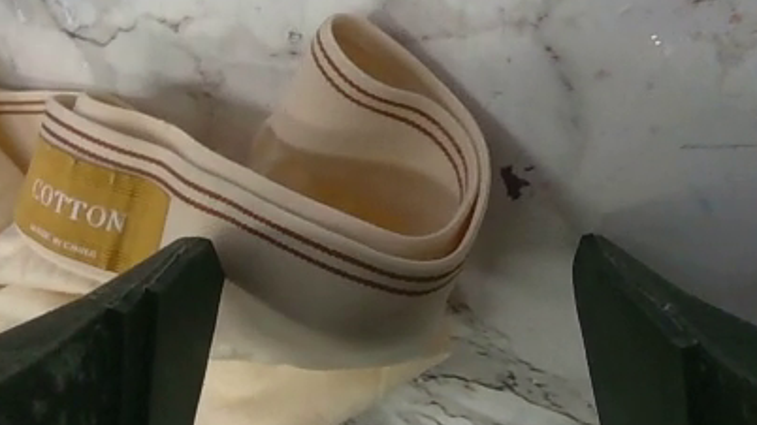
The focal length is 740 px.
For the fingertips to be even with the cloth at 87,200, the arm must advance 2 cm.
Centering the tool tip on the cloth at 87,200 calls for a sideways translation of 7 cm left.
